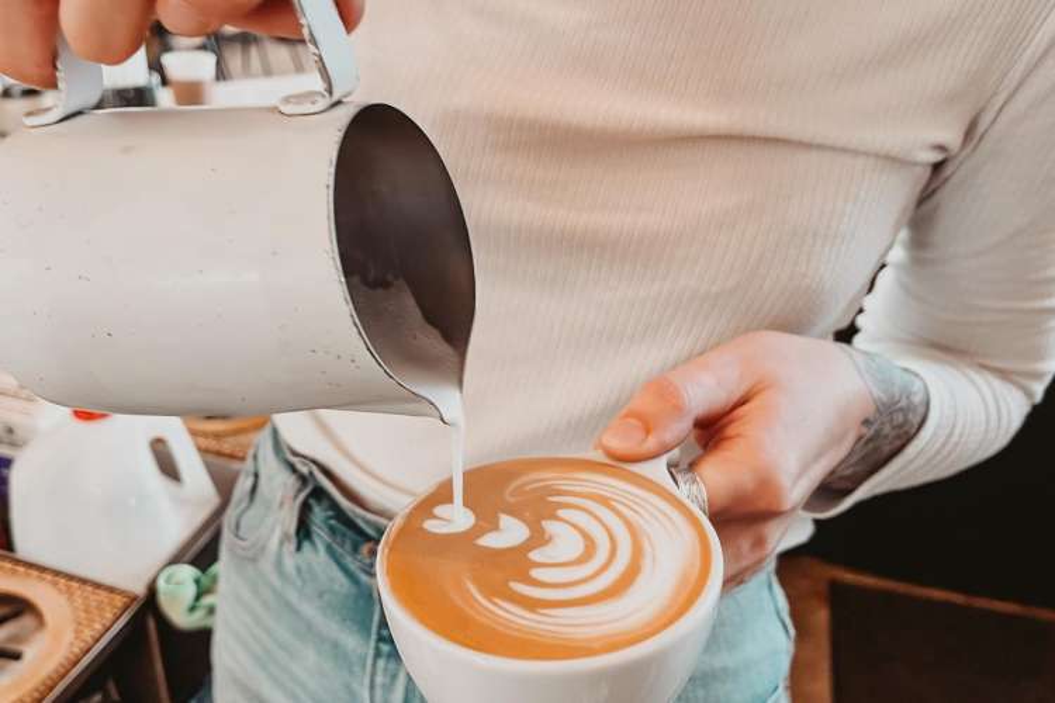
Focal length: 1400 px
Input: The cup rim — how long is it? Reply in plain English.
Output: I'd put the cup rim at 0.117 m.
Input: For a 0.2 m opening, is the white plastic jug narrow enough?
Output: Yep
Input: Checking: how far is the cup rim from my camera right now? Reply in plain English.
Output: Depth: 0.478 m.
